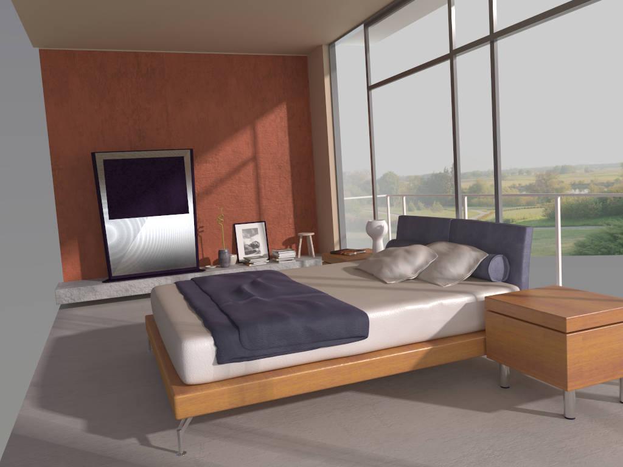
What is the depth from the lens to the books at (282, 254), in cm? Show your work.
Edges: (271, 254), (296, 253)
Real span across the line of sight ≈ 34.5 cm
Span in the image = sqrt((296 - 271)^2 + (254 - 253)^2) = 25 px
Focal length ≈ 540 px
Distance from the camera = focal length * real span / span in the image = 540 * 34.5 / 25 = 745.2 cm
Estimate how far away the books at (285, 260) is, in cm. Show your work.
Edges: (273, 259), (295, 259)
Real span across the line of sight ≈ 31.3 cm
Span in the image = 295 - 273 = 22 px
Distance from the camera = focal length * real span / span in the image = 540 * 31.3 / 22 = 768.3 cm
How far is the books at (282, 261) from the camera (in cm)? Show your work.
Edges: (273, 261), (296, 260)
Real span across the line of sight ≈ 30.6 cm
Span in the image = sqrt((296 - 273)^2 + (261 - 260)^2) = 23 px
Distance from the camera = focal length * real span / span in the image = 540 * 30.6 / 23 = 718.4 cm
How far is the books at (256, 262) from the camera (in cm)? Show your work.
Edges: (242, 263), (269, 261)
Real span across the line of sight ≈ 35.7 cm
Span in the image = sqrt((269 - 242)^2 + (263 - 261)^2) = 27 px
Distance from the camera = focal length * real span / span in the image = 540 * 35.7 / 27 = 714.0 cm
